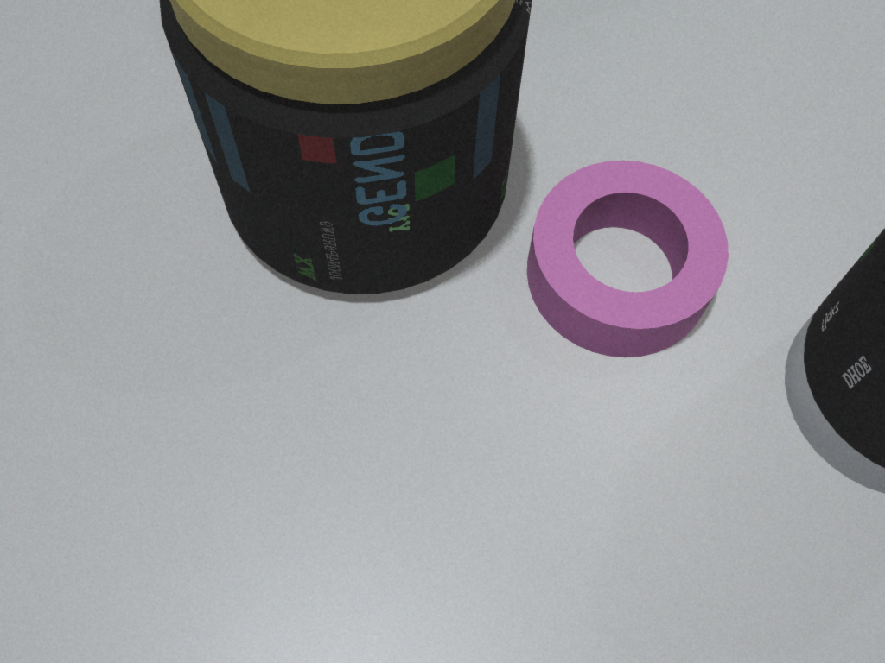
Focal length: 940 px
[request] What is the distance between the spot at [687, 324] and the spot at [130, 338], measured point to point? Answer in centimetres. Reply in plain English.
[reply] ~15.5 centimeters
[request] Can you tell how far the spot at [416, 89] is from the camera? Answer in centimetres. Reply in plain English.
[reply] Depth: 19.8 centimeters.
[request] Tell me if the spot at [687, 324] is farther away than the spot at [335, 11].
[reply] yes
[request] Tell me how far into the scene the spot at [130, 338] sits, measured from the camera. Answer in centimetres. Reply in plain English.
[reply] 26.7 centimeters or so.
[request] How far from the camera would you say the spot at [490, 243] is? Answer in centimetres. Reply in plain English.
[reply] It's 28.3 centimeters away.
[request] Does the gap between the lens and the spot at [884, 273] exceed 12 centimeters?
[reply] yes
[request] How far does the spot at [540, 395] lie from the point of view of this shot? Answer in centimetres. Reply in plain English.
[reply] It's roughly 26.2 centimeters from the lens.
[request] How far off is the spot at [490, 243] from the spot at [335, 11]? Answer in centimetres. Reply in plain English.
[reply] About 10.6 centimeters, straight-line.
